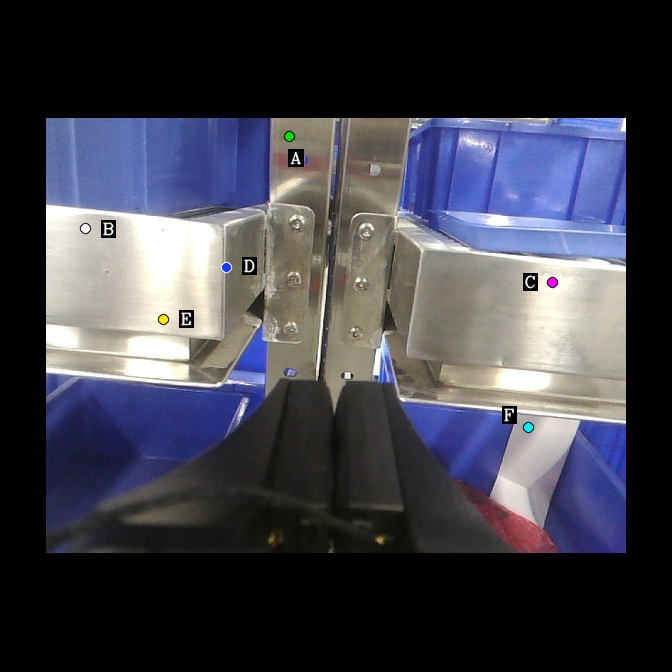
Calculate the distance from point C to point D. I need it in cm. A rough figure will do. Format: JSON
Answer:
{"estimate_cm": 18}
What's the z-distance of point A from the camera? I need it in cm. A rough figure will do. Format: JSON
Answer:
{"estimate_cm": 35}
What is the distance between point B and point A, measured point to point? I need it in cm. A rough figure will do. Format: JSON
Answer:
{"estimate_cm": 18}
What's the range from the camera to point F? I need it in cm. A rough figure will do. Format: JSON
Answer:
{"estimate_cm": 91}
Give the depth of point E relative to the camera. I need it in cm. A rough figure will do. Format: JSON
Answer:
{"estimate_cm": 25}
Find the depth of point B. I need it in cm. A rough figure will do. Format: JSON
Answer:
{"estimate_cm": 24}
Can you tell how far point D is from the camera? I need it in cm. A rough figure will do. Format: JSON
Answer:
{"estimate_cm": 24}
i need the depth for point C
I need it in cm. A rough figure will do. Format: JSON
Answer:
{"estimate_cm": 25}
